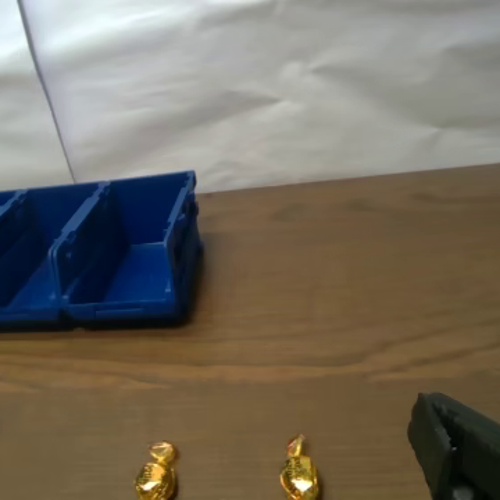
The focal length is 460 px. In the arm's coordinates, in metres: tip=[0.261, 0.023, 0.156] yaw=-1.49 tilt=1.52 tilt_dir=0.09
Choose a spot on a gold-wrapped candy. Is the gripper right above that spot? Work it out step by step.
Gold-wrapped candy: at (297, 472)
Where the gripper would land: below the picture
Error right in the picture ≈ 0.023 m
Error up in the picture ≈ 0.079 m
Picture right, in the arm's axes = (cos(yaw), sin(yaw)) = (cos(-1.49), sin(-1.49)) = (0.081, -0.997)
Picture up, in the arm's axes = (-sin(yaw), cos(yaw)) = (0.997, 0.081)
Move = error right × picture right + error up × picture up = 0.023 × (0.081, -0.997) + 0.079 × (0.997, 0.081) = (0.081, -0.017) m
Target = tip + move = (0.261, 0.023) + (0.081, -0.017) = (0.342, 0.006) m
Length of the move = √(0.081² + (-0.017)²) = 0.083 m
Lined up (within 0.02 m)? 0.083 ≥ 0.02, so no
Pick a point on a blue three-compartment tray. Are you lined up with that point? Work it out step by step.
Blue three-compartment tray: at (78, 252)
Where the gripper would land: below the picture
Error right in the picture ≈ -0.136 m
Error up in the picture ≈ 0.272 m
Picture right, in the arm's axes = (cos(yaw), sin(yaw)) = (cos(-1.49), sin(-1.49)) = (0.081, -0.997)
Picture up, in the arm's axes = (-sin(yaw), cos(yaw)) = (0.997, 0.081)
Move = error right × picture right + error up × picture up = -0.136 × (0.081, -0.997) + 0.272 × (0.997, 0.081) = (0.260, 0.158) m
Target = tip + move = (0.261, 0.023) + (0.260, 0.158) = (0.521, 0.181) m
Length of the move = √(0.260² + 0.158²) = 0.304 m
Lined up (within 0.02 m)? 0.304 ≥ 0.02, so no
